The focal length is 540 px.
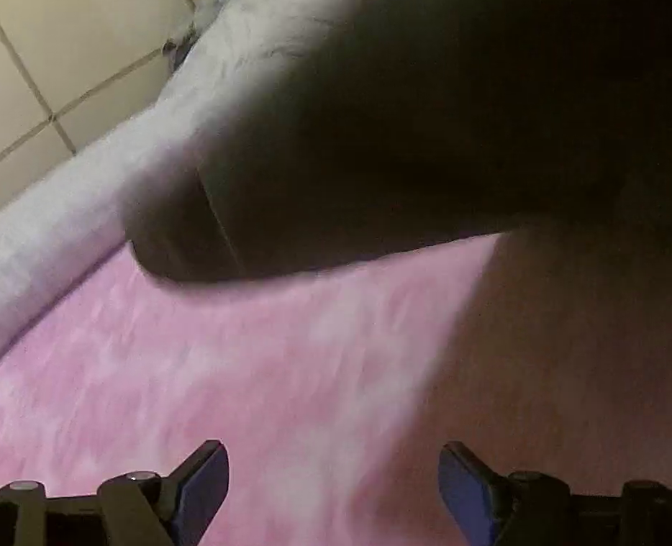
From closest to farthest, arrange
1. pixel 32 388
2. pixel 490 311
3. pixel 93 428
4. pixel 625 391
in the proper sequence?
1. pixel 625 391
2. pixel 490 311
3. pixel 93 428
4. pixel 32 388

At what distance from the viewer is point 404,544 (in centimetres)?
20.3

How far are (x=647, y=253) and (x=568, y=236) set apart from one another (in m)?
0.06

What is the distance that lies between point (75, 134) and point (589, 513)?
2.44m

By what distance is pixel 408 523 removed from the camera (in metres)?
0.21

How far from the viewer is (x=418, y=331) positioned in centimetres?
31.2

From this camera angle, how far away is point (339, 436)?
27.2 cm

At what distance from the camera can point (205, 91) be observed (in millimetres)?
923

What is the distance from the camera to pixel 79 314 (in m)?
0.60

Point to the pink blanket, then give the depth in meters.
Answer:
(273, 381), 0.333 meters

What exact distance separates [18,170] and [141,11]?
92.6 centimetres

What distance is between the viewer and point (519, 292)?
0.986 ft

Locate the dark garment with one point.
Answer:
(524, 79)

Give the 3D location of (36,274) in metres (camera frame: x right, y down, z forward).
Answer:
(-0.399, -0.008, 0.644)

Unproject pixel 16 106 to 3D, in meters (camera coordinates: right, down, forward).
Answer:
(-1.339, -0.747, 1.929)

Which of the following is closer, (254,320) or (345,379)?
(345,379)

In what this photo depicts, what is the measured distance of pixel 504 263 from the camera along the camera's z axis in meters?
0.33

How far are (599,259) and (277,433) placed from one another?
0.695 ft

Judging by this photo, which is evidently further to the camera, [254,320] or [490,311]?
[254,320]
